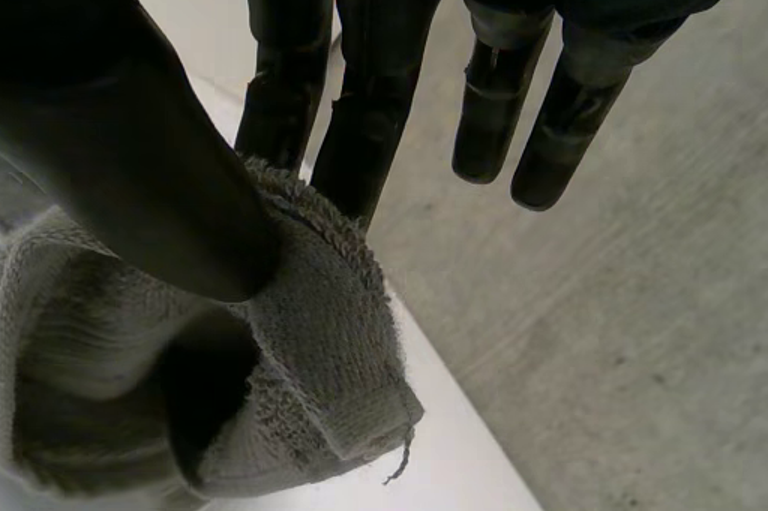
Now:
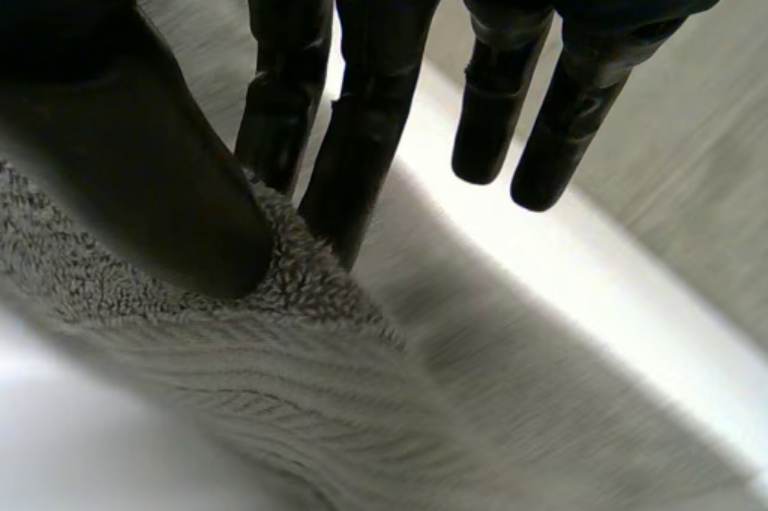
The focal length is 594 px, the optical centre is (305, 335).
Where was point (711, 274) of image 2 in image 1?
[518, 435]
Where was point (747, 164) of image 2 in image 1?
[554, 345]
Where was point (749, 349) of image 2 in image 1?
[535, 508]
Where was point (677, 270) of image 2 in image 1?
[494, 425]
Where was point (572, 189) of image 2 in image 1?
[420, 336]
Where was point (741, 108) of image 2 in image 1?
[555, 298]
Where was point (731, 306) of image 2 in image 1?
[529, 466]
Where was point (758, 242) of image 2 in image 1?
[555, 414]
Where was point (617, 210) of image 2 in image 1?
[456, 362]
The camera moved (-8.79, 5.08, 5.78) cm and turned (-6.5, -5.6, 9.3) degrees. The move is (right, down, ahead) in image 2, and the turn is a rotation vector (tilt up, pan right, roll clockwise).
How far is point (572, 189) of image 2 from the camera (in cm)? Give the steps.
In image 1: (420, 336)
Lens distortion: small
Without the rotation = (420, 336) rotated by (6.5, 5.6, -9.3) degrees = (476, 244)
Parallax in x = 476 - 572 = -96 px
Pixels from centre = 476 - 305 = 171 px
Depth = (focal length * move right - pixels from centre * move ahead) / parallax = (594 * (-8.79) - 171 * 5.78) / (-96) = (-5221.26 - 988.38) / (-96) = -6209.64 / (-96) = 64.7 cm
